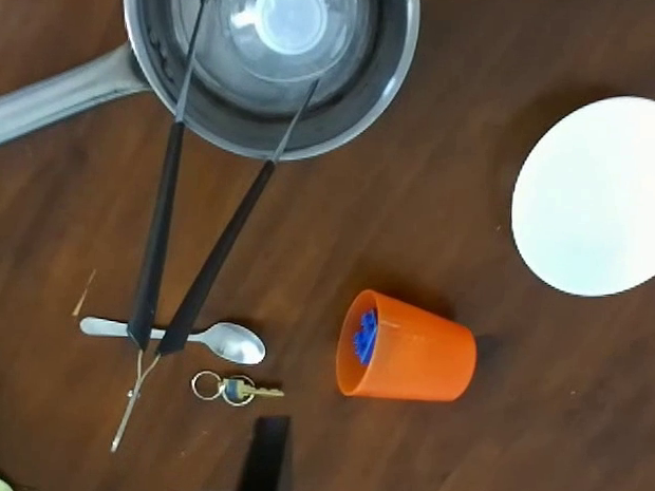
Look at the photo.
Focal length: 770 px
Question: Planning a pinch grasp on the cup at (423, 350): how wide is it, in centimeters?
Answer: 6.7 cm

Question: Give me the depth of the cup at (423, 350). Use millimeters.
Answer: 529 mm

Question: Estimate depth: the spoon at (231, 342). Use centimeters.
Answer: 56.8 cm

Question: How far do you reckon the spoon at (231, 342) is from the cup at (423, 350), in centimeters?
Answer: 14.2 cm

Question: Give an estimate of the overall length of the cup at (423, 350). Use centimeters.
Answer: 10.3 cm

